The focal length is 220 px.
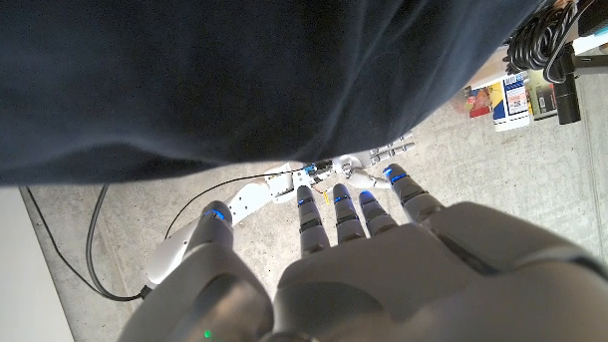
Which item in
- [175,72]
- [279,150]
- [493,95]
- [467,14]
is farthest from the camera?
[493,95]

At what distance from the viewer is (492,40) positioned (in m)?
0.107

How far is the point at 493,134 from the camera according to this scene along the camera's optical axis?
1.084 meters

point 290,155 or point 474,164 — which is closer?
point 290,155

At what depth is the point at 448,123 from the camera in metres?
1.067

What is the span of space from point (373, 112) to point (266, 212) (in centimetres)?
92.1

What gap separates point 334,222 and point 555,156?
118.0 cm

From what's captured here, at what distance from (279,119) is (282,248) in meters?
0.988

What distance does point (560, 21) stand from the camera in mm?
229

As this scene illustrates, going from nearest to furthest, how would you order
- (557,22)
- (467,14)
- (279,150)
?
(279,150) < (467,14) < (557,22)

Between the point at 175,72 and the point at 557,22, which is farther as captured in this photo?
the point at 557,22

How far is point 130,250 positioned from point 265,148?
1175mm

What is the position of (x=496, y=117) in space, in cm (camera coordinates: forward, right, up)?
(89.4, 78.0, 19.8)

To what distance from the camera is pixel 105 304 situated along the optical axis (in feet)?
3.026

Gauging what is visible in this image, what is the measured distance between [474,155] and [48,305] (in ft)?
6.385

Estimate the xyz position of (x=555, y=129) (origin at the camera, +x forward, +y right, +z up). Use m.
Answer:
(1.110, 1.272, 0.192)

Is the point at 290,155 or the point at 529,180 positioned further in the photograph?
the point at 529,180

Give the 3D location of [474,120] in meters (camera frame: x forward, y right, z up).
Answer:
(1.078, 0.833, 0.225)

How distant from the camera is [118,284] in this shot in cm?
92.4

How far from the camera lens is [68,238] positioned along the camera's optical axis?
894 millimetres

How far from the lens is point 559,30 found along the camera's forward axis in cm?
23.2

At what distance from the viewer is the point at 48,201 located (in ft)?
2.907

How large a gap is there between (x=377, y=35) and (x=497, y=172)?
138.3 cm
